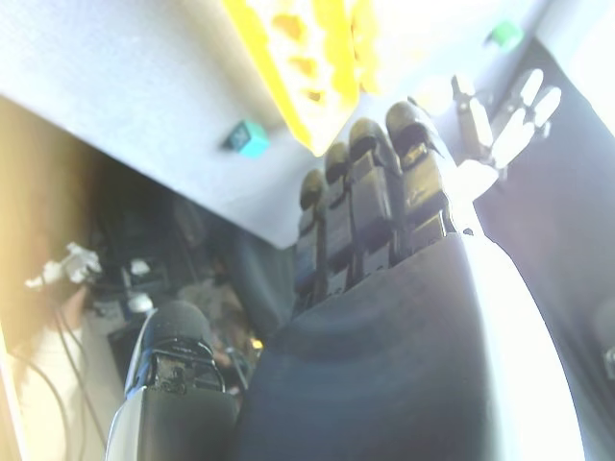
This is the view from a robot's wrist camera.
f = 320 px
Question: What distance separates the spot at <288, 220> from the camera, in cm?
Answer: ~53.3 cm.

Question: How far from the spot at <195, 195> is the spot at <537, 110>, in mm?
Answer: ~387 mm.

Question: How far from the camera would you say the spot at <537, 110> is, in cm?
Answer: ~34.0 cm.

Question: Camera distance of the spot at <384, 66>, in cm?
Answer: ~28.0 cm.

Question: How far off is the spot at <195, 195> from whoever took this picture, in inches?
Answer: ~14.1 in.

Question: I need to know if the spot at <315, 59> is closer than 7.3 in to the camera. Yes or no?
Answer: No.

